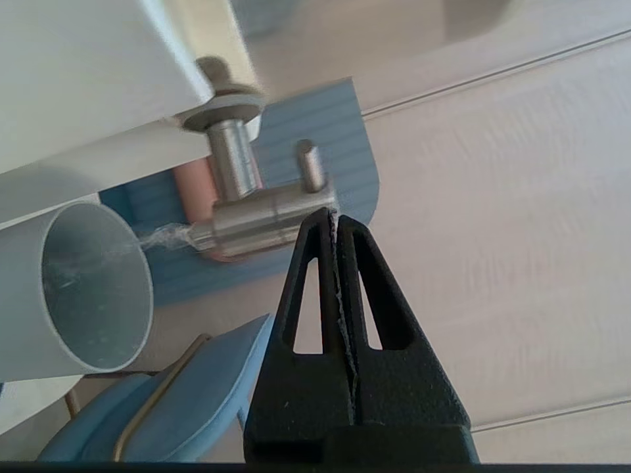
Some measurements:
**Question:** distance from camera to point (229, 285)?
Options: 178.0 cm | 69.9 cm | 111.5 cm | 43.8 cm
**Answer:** 111.5 cm

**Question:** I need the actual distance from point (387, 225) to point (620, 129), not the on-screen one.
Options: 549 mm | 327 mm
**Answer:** 549 mm

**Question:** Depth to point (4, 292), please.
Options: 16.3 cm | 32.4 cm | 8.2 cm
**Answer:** 16.3 cm

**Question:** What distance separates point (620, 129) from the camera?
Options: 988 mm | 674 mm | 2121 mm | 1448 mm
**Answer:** 988 mm

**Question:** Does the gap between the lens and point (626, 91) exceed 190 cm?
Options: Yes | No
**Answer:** No

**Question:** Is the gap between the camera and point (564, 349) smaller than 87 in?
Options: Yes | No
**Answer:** Yes

